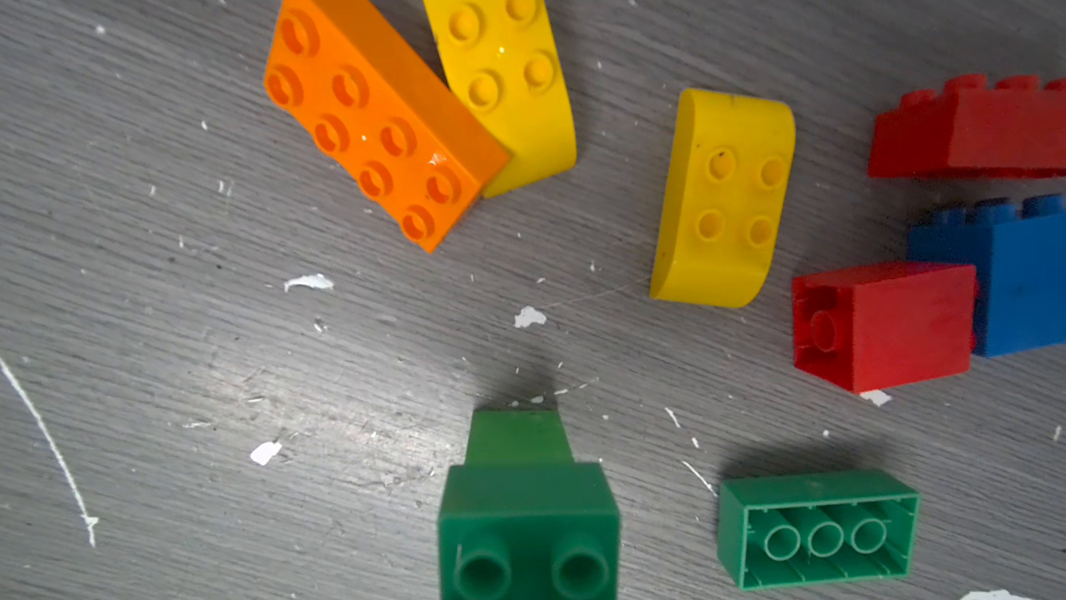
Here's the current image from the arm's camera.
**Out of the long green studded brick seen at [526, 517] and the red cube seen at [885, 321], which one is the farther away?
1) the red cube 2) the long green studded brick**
1)

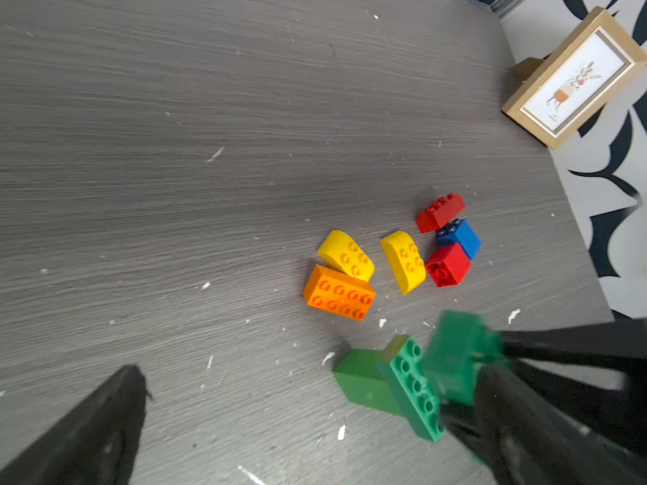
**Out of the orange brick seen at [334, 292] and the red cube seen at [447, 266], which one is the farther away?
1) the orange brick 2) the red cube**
2)

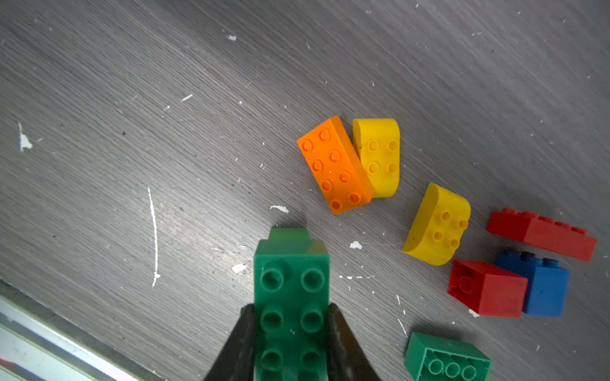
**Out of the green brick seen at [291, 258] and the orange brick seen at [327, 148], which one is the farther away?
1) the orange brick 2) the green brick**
1)

